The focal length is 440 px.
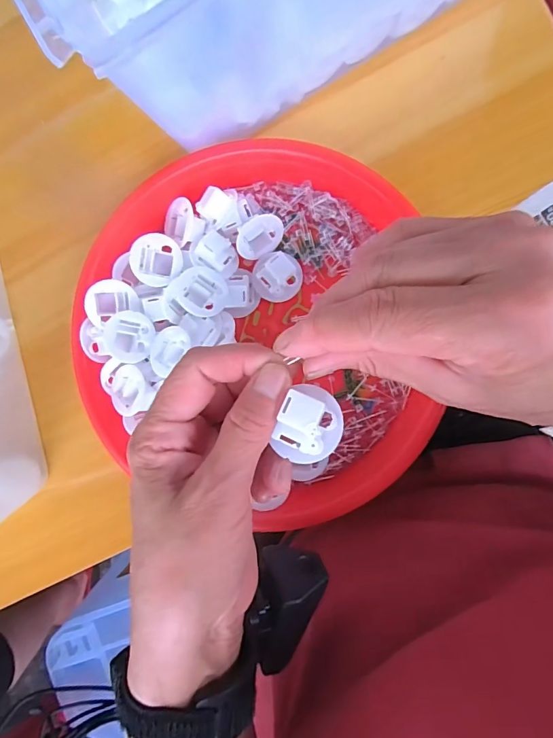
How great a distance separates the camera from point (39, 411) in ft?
1.062

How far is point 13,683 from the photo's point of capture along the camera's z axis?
54.6cm

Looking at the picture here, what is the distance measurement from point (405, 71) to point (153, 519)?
318mm

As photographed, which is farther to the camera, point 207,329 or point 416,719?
point 207,329

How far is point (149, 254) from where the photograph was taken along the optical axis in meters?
0.285

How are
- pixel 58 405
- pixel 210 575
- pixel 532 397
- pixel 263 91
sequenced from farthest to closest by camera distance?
pixel 58 405
pixel 263 91
pixel 210 575
pixel 532 397

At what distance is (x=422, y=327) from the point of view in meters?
0.133

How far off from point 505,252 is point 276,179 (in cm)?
19.8

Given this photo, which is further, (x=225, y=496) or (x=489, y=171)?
(x=489, y=171)

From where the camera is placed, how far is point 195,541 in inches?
6.35

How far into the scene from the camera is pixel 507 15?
27.9 centimetres

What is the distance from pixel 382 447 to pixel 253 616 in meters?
0.129

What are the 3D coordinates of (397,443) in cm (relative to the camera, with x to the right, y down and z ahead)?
(7.7, 4.8, 27.9)

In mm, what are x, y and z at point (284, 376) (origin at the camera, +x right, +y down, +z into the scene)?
(4, 3, 182)

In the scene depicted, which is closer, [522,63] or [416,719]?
[416,719]

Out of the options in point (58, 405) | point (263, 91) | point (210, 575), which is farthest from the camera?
point (58, 405)

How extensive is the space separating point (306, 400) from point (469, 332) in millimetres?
70

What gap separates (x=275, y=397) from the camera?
180mm

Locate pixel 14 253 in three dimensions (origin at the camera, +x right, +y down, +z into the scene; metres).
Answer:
(-0.195, -0.086, 0.324)

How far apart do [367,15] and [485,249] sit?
0.653ft

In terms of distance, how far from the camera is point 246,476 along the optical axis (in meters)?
0.176

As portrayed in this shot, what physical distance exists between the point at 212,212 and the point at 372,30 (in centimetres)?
14.1

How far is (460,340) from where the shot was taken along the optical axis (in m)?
0.130
